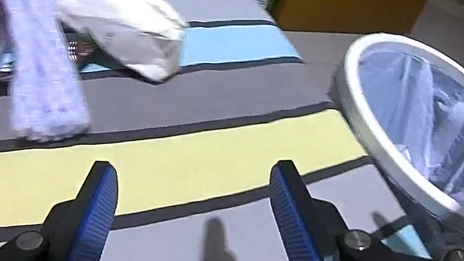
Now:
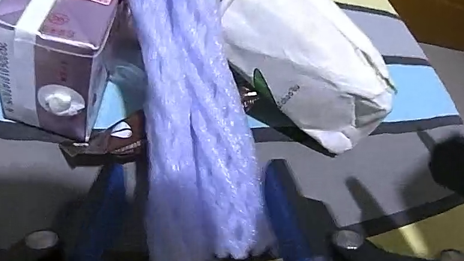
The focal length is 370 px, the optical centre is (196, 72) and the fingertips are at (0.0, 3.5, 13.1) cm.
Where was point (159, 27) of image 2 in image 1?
[17, 6]
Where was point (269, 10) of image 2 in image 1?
out of view
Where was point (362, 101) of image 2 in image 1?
[156, 37]
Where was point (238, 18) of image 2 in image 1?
out of view
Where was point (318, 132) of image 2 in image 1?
[138, 66]
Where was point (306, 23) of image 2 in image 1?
out of view
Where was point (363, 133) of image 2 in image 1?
[171, 63]
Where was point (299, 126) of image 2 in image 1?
[123, 63]
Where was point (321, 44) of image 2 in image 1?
[119, 4]
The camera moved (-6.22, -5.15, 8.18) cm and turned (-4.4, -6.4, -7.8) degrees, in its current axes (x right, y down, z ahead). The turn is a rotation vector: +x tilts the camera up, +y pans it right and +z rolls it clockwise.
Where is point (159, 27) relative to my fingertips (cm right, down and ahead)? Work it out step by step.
In image 1: (17, 6)
Lens distortion: too large to triangulate
Estimated depth ≈ 11.3 cm
Right of the camera = (x - centre x) × depth / focal length = (159 - 196) × 11.3 / 370 = -1.1 cm
Down from the camera = (y - centre y) × depth / focal length = (27 - 72) × 11.3 / 370 = -1.4 cm
Offset = (right, down, depth) - fingertips = (-1.1, -1.4, 11.3) - (0.0, 3.5, 13.1) = (-1.1, -4.9, -1.8) cm
Would closing now pinch that exact spot? no
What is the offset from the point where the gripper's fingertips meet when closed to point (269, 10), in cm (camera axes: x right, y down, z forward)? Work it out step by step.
In image 1: out of view, so can't triangulate
Estimated depth ≈ 13.4 cm
Right of the camera = (x - centre x) × depth / focal length = (269 - 196) × 13.4 / 370 = 2.6 cm
Down from the camera = (y - centre y) × depth / focal length = (10 - 72) × 13.4 / 370 = -2.2 cm
Offset = (right, down, depth) - fingertips = (2.6, -2.2, 13.4) - (0.0, 3.5, 13.1) = (2.6, -5.7, 0.3) cm
Would closing now pinch that exact spot? no
